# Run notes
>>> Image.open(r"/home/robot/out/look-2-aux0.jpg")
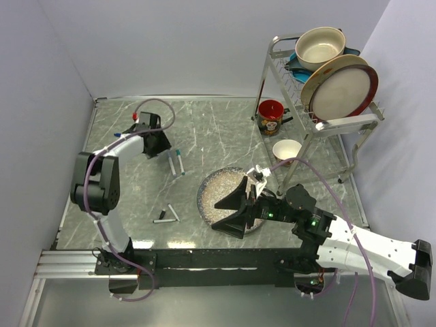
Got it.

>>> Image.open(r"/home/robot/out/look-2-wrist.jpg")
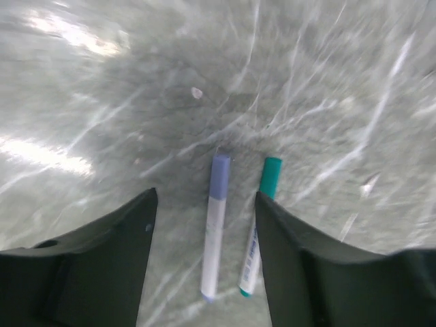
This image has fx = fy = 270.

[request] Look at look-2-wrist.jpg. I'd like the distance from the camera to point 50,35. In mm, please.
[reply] About 141 mm.
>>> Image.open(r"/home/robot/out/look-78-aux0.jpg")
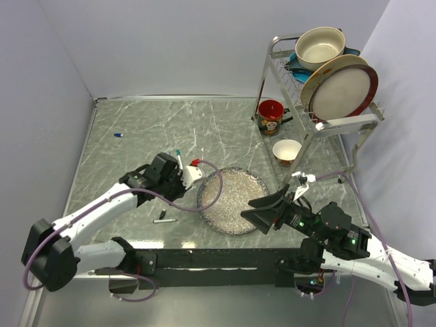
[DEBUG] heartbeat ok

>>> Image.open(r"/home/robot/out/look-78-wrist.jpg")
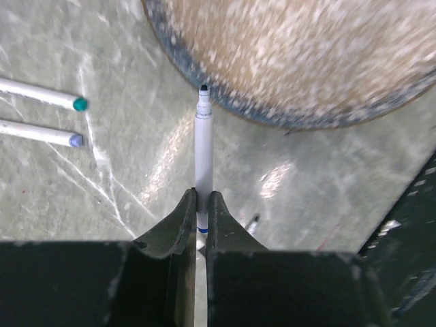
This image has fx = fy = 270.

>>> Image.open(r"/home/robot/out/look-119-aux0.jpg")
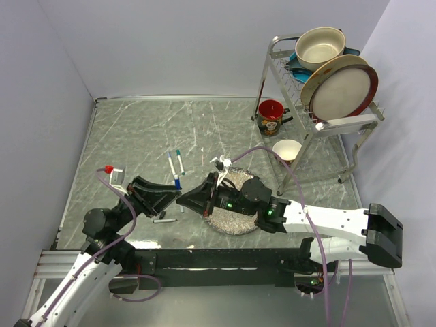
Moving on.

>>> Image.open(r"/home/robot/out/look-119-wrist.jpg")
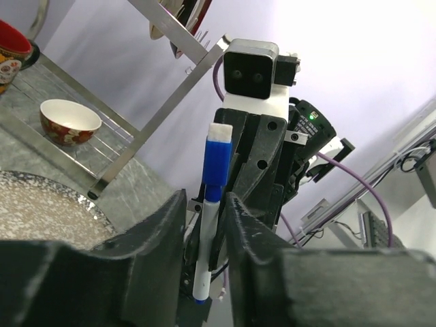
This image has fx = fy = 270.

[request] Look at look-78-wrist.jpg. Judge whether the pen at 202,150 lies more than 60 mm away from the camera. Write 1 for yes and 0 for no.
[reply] 1
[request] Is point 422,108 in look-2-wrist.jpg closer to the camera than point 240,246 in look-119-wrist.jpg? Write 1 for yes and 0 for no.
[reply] 0
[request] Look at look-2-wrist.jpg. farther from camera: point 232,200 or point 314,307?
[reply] Point 232,200.
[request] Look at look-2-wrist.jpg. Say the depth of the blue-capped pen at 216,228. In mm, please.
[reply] About 204 mm.
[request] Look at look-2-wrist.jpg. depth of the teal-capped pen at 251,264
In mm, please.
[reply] About 225 mm.
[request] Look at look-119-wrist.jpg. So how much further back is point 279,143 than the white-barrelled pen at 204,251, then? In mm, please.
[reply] About 44 mm.
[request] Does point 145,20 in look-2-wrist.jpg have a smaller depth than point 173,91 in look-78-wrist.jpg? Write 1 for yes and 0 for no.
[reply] 1
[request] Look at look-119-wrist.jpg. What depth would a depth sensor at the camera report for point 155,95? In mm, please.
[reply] About 835 mm.
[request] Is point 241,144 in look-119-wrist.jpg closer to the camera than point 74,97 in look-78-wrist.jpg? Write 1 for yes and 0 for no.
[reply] 1
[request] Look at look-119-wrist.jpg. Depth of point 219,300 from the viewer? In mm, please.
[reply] About 590 mm.
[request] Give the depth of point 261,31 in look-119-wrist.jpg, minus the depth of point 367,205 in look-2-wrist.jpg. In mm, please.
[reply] 521 mm.
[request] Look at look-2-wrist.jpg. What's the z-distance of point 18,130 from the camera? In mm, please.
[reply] About 151 mm.
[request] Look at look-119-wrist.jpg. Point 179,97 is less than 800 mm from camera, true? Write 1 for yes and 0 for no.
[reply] 1
